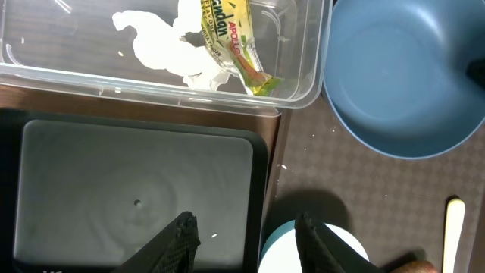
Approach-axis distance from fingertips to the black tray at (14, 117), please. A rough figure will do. 6 in
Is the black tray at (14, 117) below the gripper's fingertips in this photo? no
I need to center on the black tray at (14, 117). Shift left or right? left
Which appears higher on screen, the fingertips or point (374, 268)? the fingertips
